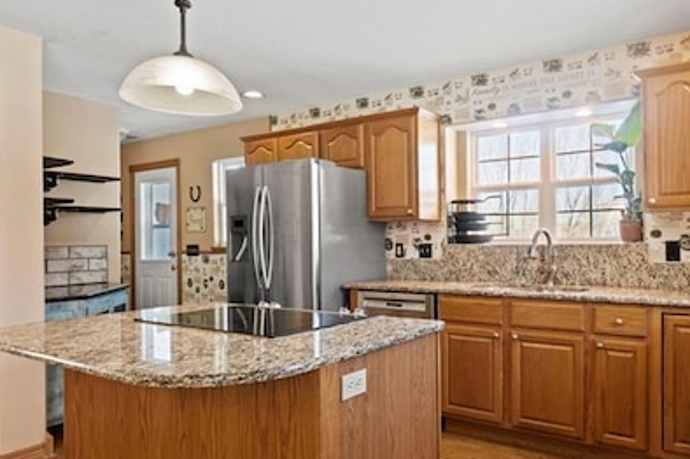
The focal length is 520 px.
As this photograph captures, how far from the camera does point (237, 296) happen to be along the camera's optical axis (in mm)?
3913

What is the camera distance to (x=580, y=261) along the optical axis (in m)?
3.20

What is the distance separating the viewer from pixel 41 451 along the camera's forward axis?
3155 mm

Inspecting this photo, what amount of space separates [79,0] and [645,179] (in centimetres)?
315

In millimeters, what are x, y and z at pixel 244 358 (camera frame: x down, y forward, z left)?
(335, 1370, 252)

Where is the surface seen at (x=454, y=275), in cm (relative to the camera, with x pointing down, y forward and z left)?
(35, 376, -83)

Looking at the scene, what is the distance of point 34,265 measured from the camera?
319 cm

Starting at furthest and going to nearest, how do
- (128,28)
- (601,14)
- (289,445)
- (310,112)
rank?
(310,112)
(128,28)
(601,14)
(289,445)

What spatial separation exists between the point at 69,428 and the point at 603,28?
3.27m

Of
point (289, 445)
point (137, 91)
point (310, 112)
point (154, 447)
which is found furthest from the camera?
point (310, 112)

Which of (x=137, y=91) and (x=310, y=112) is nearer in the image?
(x=137, y=91)

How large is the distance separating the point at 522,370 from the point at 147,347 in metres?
2.10

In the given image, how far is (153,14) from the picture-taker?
117 inches

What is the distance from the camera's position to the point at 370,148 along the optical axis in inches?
154

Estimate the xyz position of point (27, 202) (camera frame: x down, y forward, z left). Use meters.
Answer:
(-0.14, 3.19, 1.76)

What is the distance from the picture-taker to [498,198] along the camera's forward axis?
3.76 m

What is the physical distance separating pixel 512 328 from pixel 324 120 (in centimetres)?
259

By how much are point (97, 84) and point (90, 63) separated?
0.50 meters

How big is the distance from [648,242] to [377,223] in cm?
194

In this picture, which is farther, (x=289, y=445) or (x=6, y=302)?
(x=6, y=302)

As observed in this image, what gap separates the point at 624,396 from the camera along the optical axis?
251 cm

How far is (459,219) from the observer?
375 centimetres
